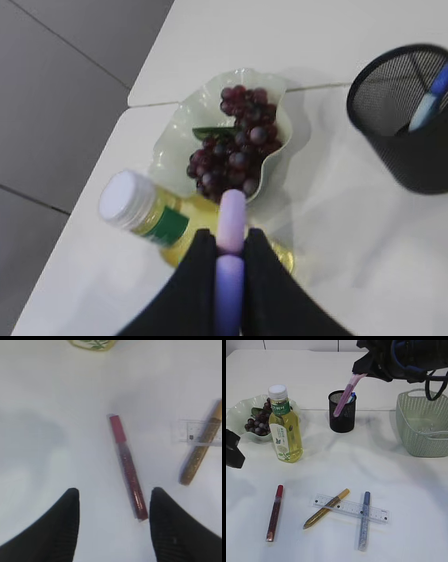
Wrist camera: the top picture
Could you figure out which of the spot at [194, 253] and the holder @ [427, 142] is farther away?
holder @ [427, 142]
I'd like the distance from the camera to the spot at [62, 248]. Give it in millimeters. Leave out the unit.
722
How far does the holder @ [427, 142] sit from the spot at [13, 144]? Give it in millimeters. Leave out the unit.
1058
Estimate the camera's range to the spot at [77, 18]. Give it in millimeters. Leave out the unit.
1186
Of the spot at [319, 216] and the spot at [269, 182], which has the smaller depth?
spot at [319, 216]
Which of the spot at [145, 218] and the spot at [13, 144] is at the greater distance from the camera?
spot at [13, 144]
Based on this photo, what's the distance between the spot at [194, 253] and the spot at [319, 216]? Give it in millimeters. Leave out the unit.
327
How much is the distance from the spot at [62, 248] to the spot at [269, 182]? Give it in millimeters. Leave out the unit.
447
